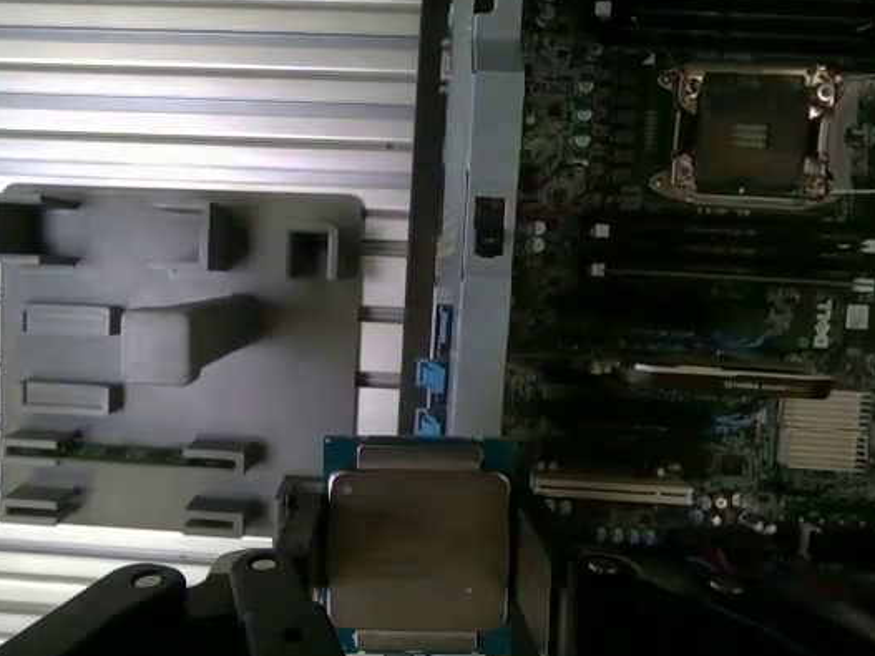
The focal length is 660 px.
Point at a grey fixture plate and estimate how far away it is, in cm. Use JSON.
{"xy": [166, 361], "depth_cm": 25.3}
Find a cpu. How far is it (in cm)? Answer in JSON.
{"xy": [417, 552], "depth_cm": 15.5}
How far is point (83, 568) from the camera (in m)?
0.417
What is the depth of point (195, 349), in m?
0.257
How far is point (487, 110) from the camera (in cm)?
21.2
